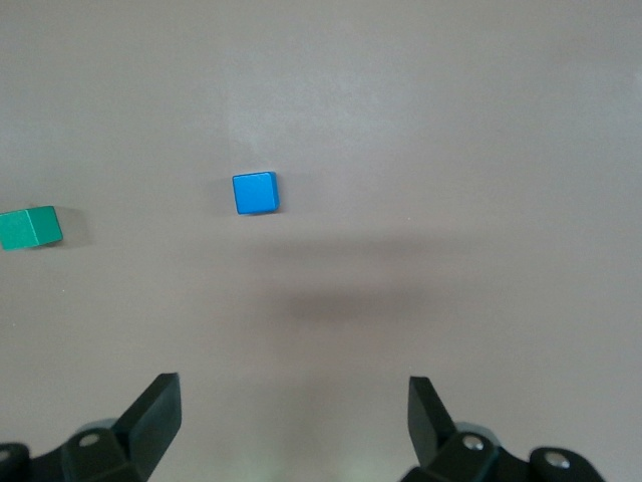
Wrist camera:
Query: how much left or right till im lined up with the blue cube
a. right: 7.4 cm
b. left: 7.4 cm
Result: b. left: 7.4 cm
Query: would 20 cm of forward travel leave the gripper short of the blue cube
a. Yes
b. No
Result: a. Yes
Query: I'm the arm. In my wrist camera, how far is the blue cube above or below where I'm pointing?
a. down: 8.3 cm
b. up: 8.3 cm
Result: b. up: 8.3 cm
